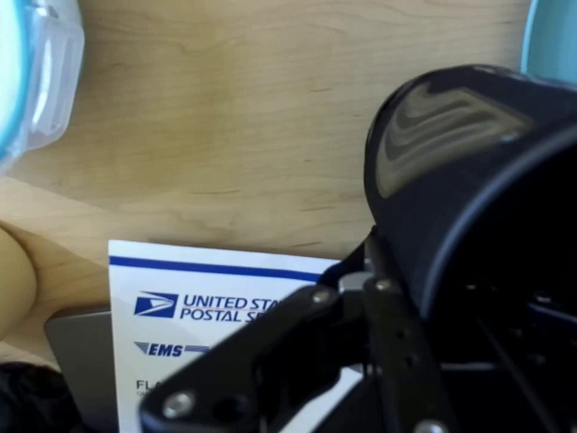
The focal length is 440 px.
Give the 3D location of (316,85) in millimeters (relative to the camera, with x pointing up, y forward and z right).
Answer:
(77, 259, 17)

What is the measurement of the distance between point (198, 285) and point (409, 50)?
7.59 inches

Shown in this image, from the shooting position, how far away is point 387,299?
114 mm

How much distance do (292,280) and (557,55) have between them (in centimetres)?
20.6

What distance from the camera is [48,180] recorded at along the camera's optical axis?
0.962 feet

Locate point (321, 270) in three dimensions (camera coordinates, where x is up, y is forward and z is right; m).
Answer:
(-0.034, 0.279, 0.021)

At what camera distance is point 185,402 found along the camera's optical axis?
8.4 centimetres

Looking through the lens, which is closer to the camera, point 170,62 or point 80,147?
point 170,62

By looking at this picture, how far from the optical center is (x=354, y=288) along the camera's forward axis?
0.414ft

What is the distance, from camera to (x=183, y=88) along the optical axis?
265 mm

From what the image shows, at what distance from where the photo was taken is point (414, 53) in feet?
0.819

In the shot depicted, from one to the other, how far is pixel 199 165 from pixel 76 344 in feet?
0.517

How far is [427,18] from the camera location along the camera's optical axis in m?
0.243

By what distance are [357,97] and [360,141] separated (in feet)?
0.087

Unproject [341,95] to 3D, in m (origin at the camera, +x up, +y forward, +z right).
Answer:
(0.072, 0.261, 0.032)

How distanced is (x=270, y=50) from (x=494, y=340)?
0.208 m

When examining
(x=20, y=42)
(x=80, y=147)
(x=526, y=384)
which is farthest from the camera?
(x=80, y=147)

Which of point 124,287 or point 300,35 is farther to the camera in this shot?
point 124,287

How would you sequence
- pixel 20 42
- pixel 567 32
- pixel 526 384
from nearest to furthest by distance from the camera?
1. pixel 526 384
2. pixel 20 42
3. pixel 567 32

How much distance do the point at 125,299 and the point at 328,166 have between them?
0.156 meters

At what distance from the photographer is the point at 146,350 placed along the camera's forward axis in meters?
0.304

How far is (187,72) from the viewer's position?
26.2 centimetres

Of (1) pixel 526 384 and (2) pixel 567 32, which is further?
(2) pixel 567 32
